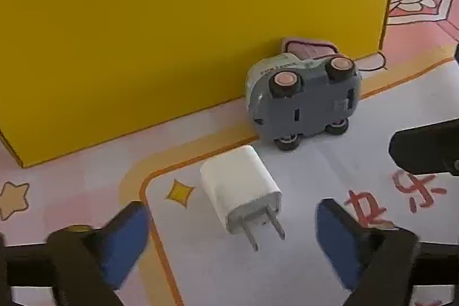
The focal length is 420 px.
**Question:** Would you say the grey toy car is wider than 4 centimeters? Write 1 for yes and 0 for no.
**Answer:** 1

**Question:** Does the white plug charger appear to the left or to the right of the yellow cardboard box @ [173, 14] in the frame?
**Answer:** Right

**Question:** I need the grey toy car at the yellow cardboard box @ [173, 14]. Do I move it left or right in the picture?
**Answer:** Left

